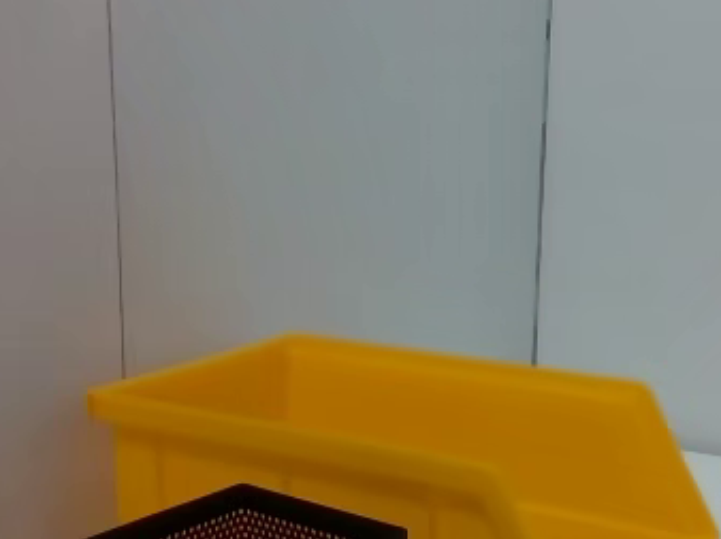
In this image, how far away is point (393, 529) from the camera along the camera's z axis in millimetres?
393

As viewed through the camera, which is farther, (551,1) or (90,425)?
(551,1)

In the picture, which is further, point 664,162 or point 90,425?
point 664,162

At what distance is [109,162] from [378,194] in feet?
0.692

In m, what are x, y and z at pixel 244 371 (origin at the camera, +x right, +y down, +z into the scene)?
(-0.053, 0.047, 0.588)

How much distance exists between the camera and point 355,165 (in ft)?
2.320

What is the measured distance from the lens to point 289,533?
1.379ft

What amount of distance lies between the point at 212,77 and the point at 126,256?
97 millimetres

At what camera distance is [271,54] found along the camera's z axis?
0.640 m

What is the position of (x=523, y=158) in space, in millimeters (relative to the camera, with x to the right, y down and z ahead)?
(109, -74, 875)

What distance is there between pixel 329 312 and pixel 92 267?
7.07 inches

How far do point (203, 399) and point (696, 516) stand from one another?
21.4 centimetres

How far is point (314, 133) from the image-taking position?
0.675 m

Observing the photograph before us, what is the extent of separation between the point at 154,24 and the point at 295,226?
0.456 feet

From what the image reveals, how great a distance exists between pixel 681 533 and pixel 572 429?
0.061 metres

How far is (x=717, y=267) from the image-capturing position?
0.839 meters

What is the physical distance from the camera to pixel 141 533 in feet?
1.316

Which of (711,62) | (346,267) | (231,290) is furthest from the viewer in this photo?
(711,62)

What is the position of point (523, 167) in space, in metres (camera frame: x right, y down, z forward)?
(0.109, -0.068, 0.876)

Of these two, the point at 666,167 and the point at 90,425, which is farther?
the point at 666,167

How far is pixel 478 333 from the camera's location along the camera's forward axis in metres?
0.846

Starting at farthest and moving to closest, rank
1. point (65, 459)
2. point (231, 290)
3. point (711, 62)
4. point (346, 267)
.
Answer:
1. point (711, 62)
2. point (346, 267)
3. point (231, 290)
4. point (65, 459)

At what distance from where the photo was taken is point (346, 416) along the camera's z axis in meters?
0.603
